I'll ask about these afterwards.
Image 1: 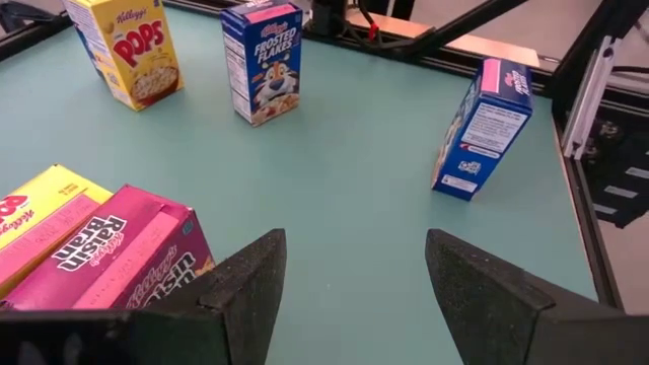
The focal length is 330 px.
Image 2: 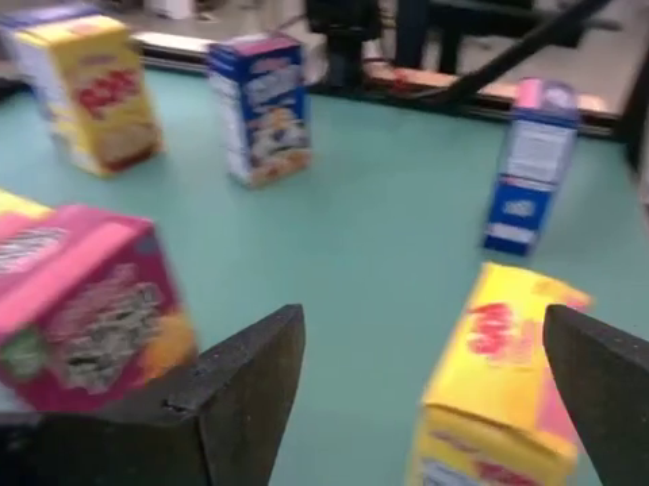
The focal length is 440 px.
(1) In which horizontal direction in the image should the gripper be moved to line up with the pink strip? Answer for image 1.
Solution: Left
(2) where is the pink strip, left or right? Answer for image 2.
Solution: Left
